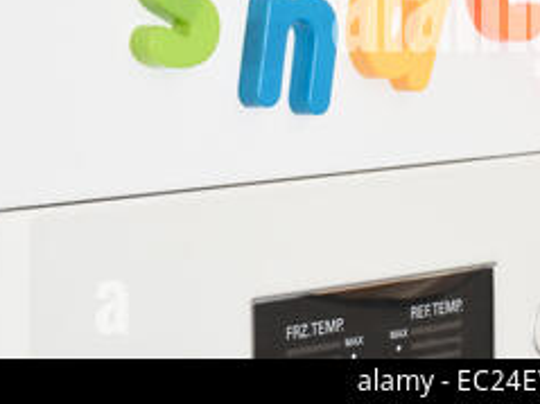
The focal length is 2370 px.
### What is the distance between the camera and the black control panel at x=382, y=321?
approximately 25.1 inches

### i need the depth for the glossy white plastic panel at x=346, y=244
approximately 24.9 inches

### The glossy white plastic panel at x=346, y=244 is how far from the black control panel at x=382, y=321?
approximately 0.9 inches

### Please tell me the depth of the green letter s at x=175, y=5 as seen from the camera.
approximately 23.1 inches

